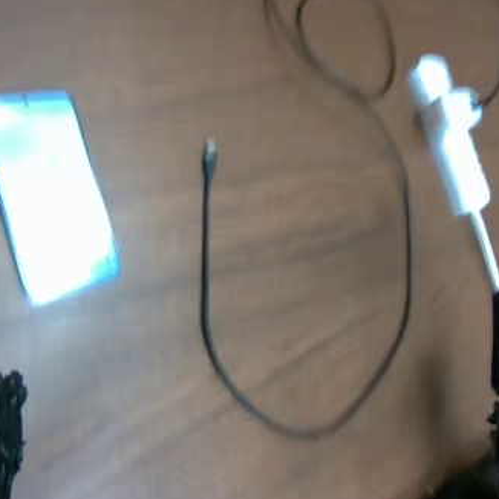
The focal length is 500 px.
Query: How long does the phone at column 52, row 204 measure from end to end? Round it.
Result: about 7 inches
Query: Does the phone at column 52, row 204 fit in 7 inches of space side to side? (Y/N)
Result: Y
